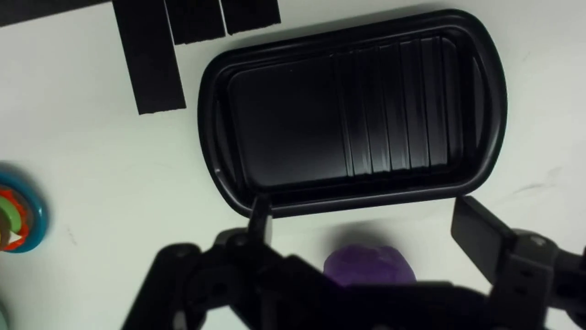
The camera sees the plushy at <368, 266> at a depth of 291 millimetres.
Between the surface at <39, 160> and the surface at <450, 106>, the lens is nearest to the surface at <450, 106>.
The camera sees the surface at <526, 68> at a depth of 290 millimetres.
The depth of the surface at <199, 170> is 343 millimetres.
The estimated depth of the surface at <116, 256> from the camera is 378 millimetres.
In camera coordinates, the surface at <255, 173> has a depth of 334 millimetres.
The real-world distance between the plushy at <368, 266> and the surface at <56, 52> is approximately 360 millimetres.
